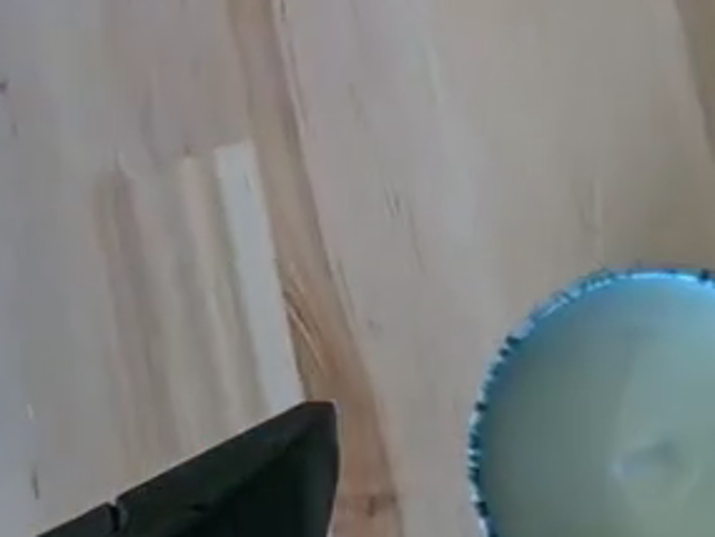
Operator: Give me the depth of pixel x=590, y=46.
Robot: Estimated at 6.7 inches.
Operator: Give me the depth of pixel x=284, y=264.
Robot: Estimated at 7.4 inches.
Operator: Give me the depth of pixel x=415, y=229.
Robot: Estimated at 7.0 inches.
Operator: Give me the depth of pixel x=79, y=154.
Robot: Estimated at 8.2 inches.
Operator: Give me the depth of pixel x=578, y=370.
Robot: Estimated at 5.1 inches.
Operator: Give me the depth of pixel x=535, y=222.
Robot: Estimated at 6.7 inches.
